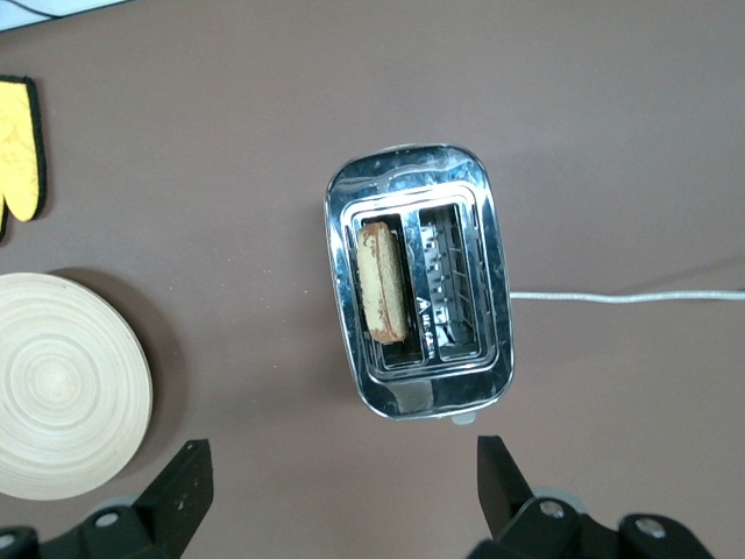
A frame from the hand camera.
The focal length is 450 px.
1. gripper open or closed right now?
The gripper is open, with its two black jaws well apart.
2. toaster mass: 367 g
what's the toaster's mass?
The toaster's mass is 367 g.
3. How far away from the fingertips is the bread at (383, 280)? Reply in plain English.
It's 21.9 centimetres.
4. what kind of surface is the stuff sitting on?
It's a plain, smooth grey-brown surface.
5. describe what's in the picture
A shiny two-slot toaster with a slice of bread in its left slot sits on a grey-brown surface, with a round cream-coloured ridged disc and part of a yellow mitt with black trim to the left, and black gripper jaws at the bottom edge.
